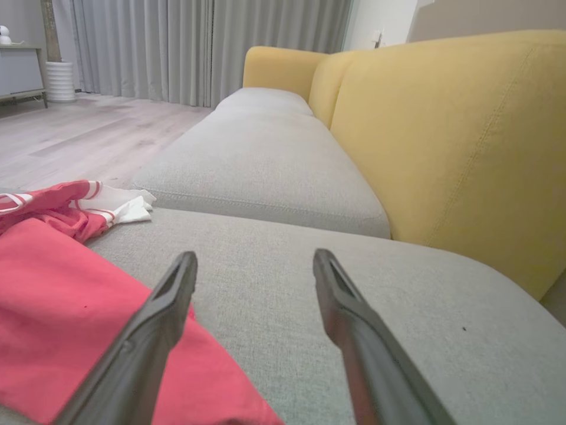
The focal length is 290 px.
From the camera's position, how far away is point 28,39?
2.50m

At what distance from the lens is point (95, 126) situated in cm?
210.6

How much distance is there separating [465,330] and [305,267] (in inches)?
6.26

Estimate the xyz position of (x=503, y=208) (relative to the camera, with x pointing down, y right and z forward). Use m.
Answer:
(-0.005, 0.364, 0.515)

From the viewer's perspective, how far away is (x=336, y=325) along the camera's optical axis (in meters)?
0.08

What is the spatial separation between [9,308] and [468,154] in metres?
0.60

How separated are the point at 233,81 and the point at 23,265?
359.0 cm

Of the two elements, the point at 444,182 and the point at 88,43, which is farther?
the point at 88,43

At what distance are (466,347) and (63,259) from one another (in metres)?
0.34

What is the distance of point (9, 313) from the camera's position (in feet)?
0.53

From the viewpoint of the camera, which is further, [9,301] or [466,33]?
[466,33]

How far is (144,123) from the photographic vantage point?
7.820 ft

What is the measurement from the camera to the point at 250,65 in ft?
8.45

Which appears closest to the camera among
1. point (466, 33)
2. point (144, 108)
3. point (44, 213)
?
point (44, 213)

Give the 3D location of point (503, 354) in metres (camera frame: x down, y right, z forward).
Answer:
(0.125, 0.194, 0.261)

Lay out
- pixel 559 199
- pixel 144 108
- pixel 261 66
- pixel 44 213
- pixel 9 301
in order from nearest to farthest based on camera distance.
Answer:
1. pixel 9 301
2. pixel 44 213
3. pixel 559 199
4. pixel 261 66
5. pixel 144 108

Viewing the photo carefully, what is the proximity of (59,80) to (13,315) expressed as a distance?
3411 mm

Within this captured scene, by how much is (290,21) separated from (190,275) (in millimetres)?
3710

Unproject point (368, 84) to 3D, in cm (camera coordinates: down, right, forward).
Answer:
(-42.3, 28.2, 103.4)

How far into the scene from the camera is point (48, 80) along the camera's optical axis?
2.52 meters

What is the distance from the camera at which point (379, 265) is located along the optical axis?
13.91 inches

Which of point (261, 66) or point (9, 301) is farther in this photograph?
point (261, 66)

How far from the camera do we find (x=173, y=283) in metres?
0.09
